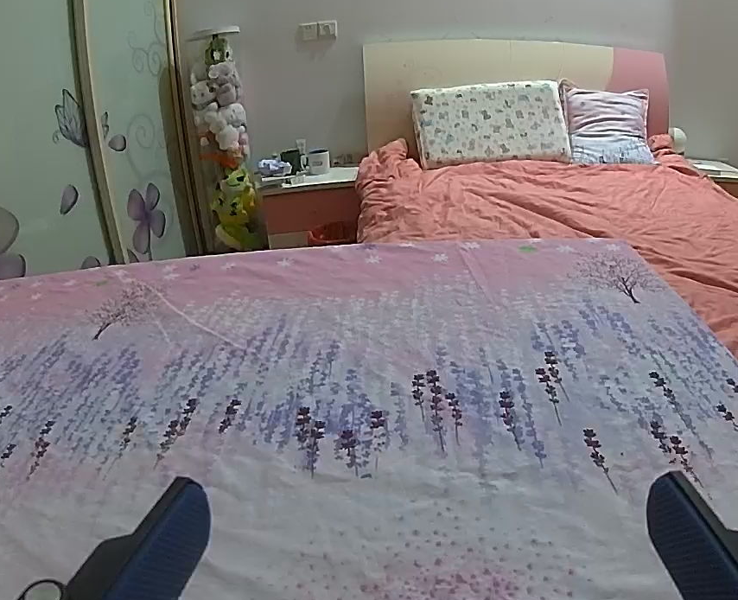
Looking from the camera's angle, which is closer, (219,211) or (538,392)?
(538,392)

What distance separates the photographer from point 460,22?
217.3cm

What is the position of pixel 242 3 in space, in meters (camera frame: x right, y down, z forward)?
(-0.611, -1.355, 2.125)

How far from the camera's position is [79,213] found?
4.943ft

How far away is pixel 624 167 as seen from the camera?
2.006m

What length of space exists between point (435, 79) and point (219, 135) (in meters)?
0.974

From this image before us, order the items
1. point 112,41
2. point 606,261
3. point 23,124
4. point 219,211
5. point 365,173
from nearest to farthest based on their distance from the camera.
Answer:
point 606,261 < point 23,124 < point 112,41 < point 365,173 < point 219,211

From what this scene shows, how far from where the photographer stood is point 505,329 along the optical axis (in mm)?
455

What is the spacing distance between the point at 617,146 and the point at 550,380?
2.108 metres

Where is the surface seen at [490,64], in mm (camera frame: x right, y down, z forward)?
(517, -1066, 2179)

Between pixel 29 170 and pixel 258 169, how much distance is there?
113.0 centimetres

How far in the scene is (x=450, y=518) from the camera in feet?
0.905

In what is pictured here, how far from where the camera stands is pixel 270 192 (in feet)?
7.158

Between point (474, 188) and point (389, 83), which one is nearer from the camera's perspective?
point (474, 188)

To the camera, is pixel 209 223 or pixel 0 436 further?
pixel 209 223

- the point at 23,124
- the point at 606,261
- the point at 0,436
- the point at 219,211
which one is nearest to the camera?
the point at 0,436

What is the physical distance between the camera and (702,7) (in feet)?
6.730

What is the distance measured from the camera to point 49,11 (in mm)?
1228

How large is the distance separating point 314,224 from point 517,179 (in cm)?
84.5

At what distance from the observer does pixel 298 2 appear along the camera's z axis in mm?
2133

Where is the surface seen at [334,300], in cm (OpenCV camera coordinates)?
(-3.4, 0.0, 53.4)

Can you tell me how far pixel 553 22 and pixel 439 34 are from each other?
1.796 ft

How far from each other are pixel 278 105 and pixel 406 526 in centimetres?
234.7
